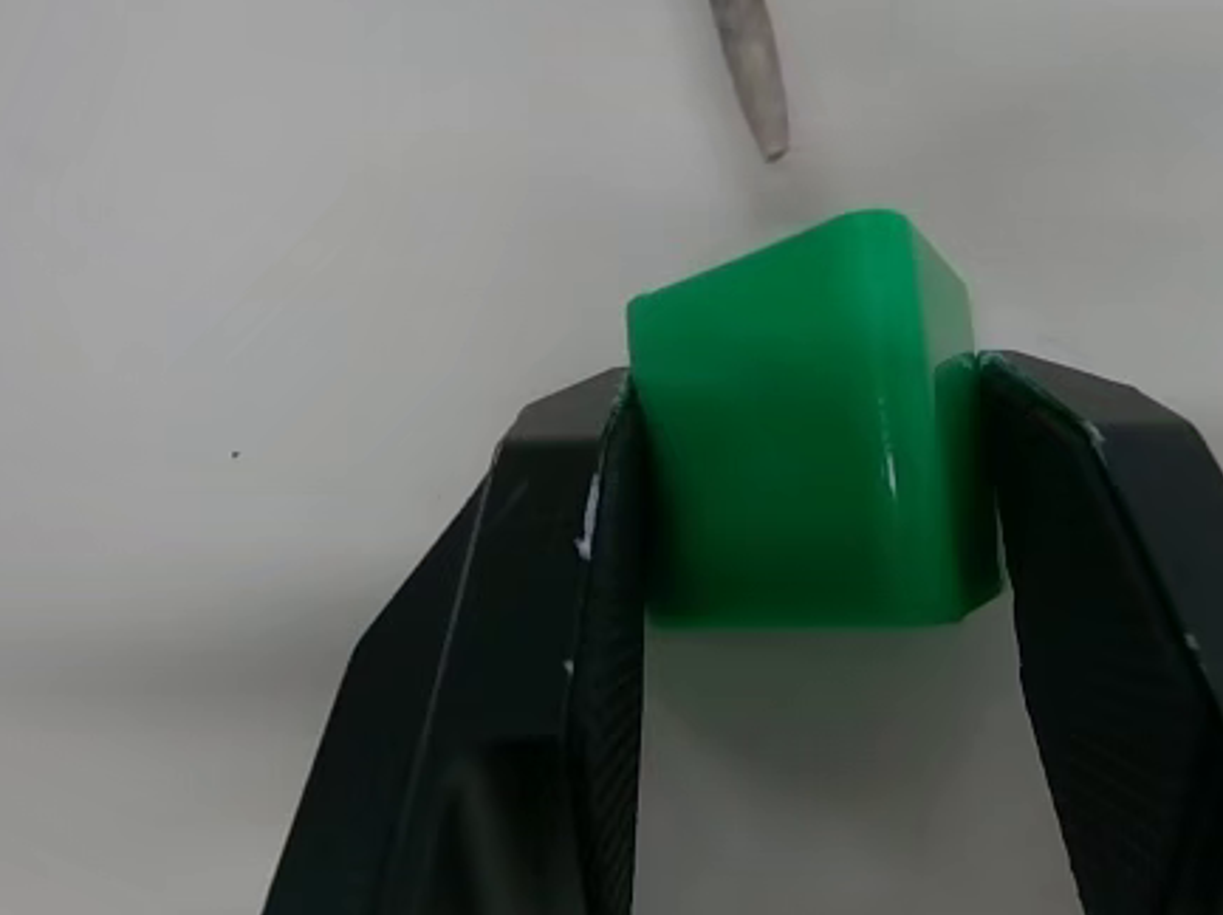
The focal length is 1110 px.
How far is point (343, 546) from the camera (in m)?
0.100
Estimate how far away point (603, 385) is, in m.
0.090
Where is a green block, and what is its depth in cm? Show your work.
Pixel: (806, 396)
Opposite edges: (798, 234), (828, 626)
Size in pixels = √((828 − 798)² + (626 − 234)²) = 393 px
Physical size ≈ 2.9 cm
Depth = focal length × physical size / size in pixels = 1110 × 2.9 / 393 = 8.2 cm
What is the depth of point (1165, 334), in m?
0.093
